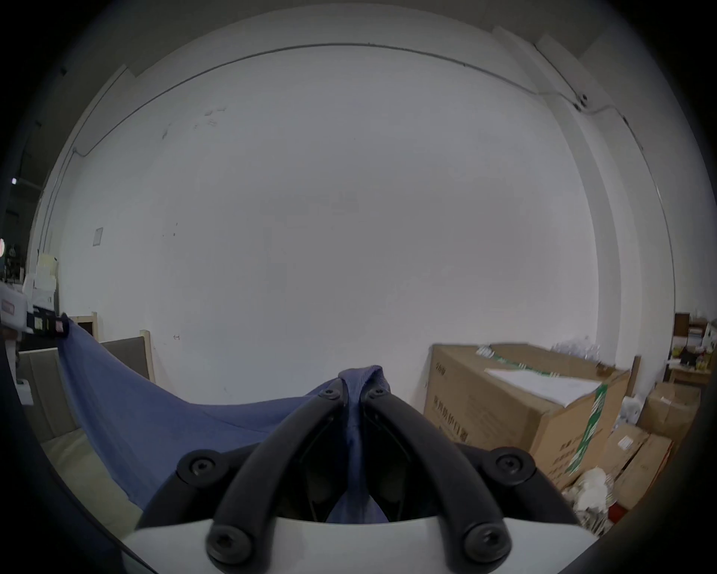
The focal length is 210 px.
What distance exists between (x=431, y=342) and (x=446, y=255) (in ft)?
1.24

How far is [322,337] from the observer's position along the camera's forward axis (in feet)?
2.72

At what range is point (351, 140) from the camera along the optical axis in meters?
0.87

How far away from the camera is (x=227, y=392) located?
0.80m

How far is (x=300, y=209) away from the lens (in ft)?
2.77

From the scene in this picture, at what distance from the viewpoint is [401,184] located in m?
0.87

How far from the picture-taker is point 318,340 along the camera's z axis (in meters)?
0.83

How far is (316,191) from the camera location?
0.85 metres

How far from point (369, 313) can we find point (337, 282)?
178 millimetres

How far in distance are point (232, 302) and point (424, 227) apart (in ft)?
2.92

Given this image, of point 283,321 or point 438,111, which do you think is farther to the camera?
point 438,111

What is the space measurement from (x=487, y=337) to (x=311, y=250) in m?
0.88

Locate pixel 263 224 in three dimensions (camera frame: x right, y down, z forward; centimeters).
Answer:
(-41.0, -27.5, 83.5)

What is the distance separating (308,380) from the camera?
32.27 inches

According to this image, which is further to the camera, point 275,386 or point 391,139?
point 391,139

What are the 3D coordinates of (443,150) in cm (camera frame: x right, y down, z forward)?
(43.3, -70.5, 89.0)

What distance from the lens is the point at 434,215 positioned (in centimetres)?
86.9

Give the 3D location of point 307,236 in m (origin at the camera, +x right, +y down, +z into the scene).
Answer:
(-0.209, -0.209, 0.841)

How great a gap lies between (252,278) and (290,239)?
0.761 ft

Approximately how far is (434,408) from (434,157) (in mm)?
1097
